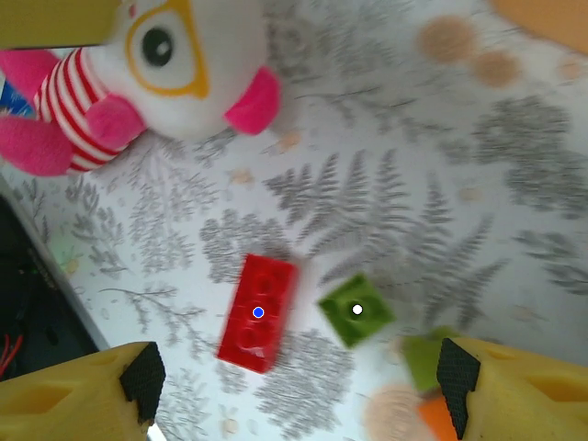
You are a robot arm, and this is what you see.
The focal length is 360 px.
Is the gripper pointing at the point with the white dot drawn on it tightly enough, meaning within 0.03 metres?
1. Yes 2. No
2
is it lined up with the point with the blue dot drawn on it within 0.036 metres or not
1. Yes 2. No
2
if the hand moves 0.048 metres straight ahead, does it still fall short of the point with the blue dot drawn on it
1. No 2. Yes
2
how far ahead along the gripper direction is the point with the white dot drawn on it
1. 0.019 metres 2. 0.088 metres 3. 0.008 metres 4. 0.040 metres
2
